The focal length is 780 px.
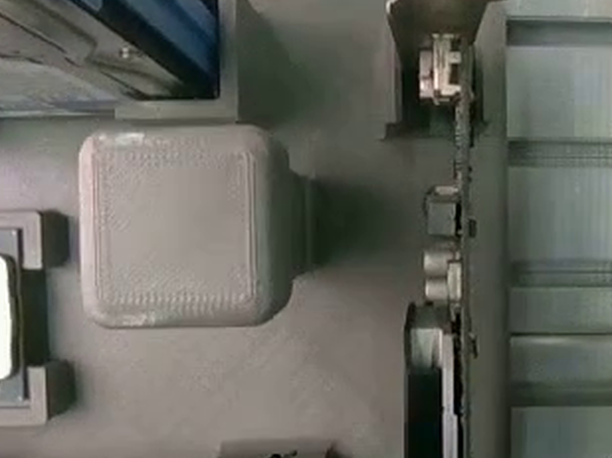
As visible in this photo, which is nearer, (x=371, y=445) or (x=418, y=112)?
(x=418, y=112)

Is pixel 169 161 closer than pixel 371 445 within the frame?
Yes

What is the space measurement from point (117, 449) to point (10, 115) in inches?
4.35

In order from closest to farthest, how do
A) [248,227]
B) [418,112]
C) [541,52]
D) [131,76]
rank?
[248,227] < [131,76] < [418,112] < [541,52]

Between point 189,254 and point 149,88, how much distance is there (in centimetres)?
10.5

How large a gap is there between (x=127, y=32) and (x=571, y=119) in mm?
152

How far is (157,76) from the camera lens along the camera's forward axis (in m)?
0.195

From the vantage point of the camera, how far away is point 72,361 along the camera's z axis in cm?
26.1

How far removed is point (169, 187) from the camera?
0.113 metres

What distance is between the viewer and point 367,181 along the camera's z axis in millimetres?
252

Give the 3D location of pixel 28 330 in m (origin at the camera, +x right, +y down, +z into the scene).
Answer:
(-0.084, 0.031, 0.253)

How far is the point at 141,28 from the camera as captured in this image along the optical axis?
165 millimetres

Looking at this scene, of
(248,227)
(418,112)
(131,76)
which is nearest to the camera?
(248,227)

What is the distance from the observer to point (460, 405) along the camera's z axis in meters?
0.173

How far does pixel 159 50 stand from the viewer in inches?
7.06

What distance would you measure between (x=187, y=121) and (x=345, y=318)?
8.0 centimetres

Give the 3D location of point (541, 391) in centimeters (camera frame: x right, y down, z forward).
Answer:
(7.9, 5.4, 25.2)

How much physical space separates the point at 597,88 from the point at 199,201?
18.0 centimetres

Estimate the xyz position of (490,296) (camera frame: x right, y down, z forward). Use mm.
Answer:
(59, 22, 246)

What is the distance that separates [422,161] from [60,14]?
5.35 inches

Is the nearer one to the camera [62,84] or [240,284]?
[240,284]

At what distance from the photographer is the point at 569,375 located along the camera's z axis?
0.251 m

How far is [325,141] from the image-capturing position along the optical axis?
25.3 cm
